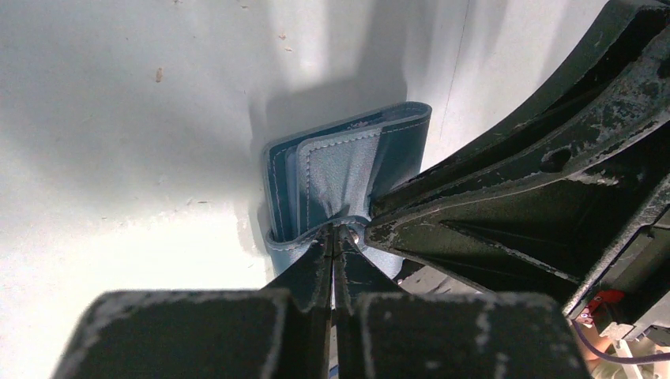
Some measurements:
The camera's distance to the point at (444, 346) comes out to 31 mm.
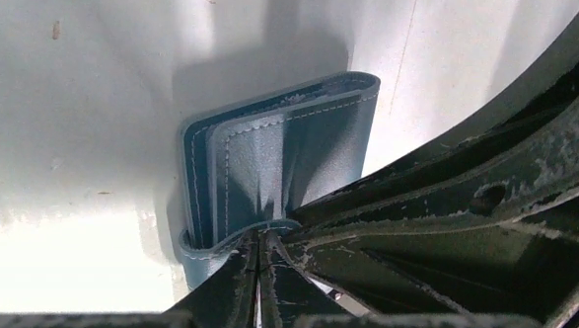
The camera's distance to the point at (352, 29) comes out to 158 mm.
